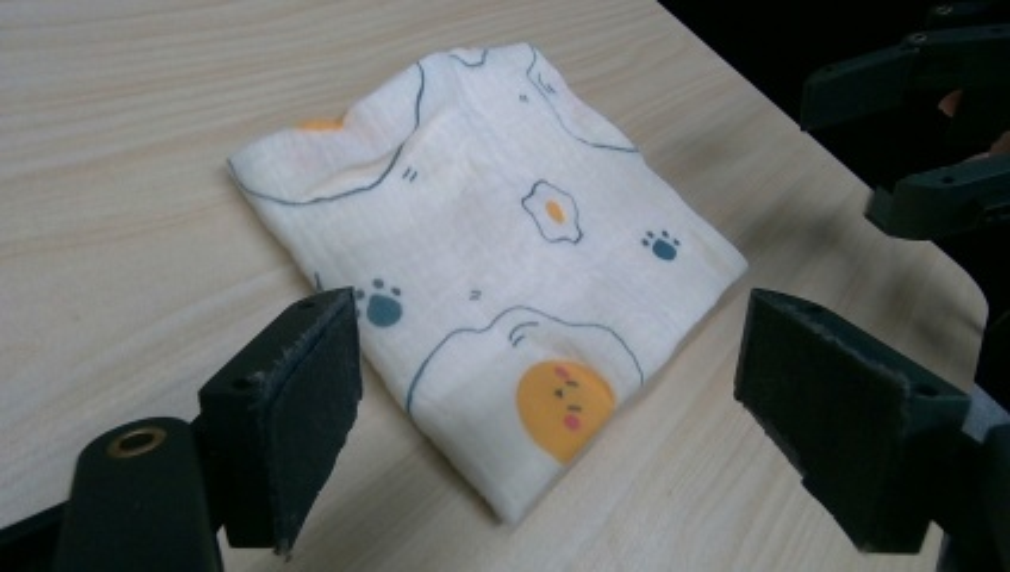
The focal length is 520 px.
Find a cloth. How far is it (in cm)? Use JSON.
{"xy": [501, 251], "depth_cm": 18.1}
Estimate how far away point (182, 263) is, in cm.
15.1
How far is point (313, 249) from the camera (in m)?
0.156
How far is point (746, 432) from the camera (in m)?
0.194
